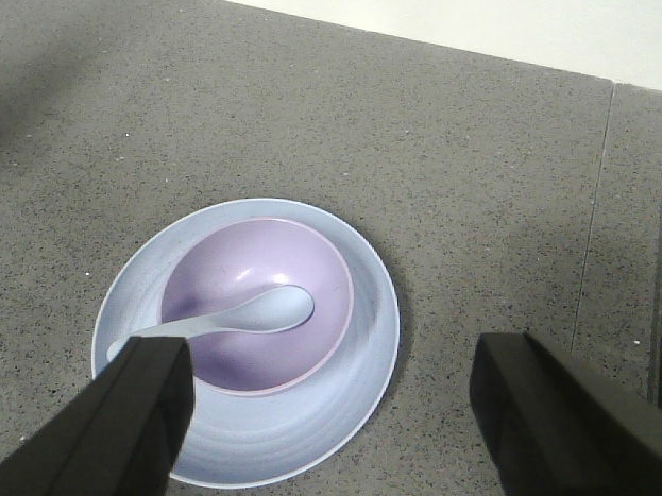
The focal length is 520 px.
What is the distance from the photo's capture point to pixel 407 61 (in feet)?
1.911

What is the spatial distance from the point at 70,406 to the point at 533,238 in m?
0.424

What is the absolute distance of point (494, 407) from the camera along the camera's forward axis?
0.102 m

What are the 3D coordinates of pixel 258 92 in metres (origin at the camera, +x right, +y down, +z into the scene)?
(-0.077, -0.166, 0.564)

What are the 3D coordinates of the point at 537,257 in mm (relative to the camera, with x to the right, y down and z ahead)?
(171, 8, 441)

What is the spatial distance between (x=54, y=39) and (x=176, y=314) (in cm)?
44.5

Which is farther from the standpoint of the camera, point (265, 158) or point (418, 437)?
point (265, 158)

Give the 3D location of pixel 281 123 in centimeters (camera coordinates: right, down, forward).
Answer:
(-5.0, -12.7, 53.7)

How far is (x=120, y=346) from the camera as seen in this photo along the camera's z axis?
15.48 inches

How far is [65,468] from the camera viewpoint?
2.88 inches

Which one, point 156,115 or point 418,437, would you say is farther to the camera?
point 156,115

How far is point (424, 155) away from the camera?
50.6 centimetres

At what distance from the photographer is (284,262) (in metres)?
0.414

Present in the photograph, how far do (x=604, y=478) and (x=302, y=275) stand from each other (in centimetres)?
34.3

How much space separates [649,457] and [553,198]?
1.435 ft

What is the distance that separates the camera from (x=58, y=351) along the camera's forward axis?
41.2cm

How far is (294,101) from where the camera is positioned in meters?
0.554

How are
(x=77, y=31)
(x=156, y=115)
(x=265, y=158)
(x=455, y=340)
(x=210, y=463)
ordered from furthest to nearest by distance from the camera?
(x=77, y=31) → (x=156, y=115) → (x=265, y=158) → (x=455, y=340) → (x=210, y=463)

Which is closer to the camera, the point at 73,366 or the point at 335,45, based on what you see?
the point at 73,366

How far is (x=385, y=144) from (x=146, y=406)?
1.493ft

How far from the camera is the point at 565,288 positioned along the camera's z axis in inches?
16.74

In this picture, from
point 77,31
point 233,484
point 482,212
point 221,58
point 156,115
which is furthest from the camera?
point 77,31

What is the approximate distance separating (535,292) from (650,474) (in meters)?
0.374
